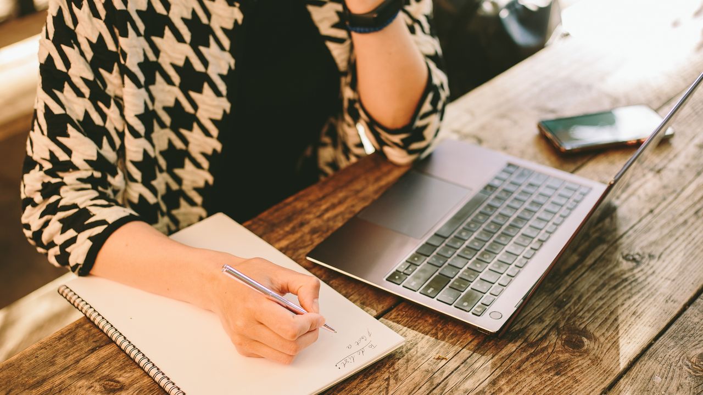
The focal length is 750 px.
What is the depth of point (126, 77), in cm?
83.4
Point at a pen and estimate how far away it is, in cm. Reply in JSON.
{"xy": [267, 292], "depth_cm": 66.2}
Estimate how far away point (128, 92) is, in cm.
84.0
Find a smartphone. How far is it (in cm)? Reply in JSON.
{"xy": [602, 129], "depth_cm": 98.3}
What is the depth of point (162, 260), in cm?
73.7
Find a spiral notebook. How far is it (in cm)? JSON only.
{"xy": [205, 340], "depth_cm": 69.1}
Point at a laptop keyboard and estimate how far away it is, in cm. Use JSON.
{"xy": [489, 240], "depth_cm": 79.4}
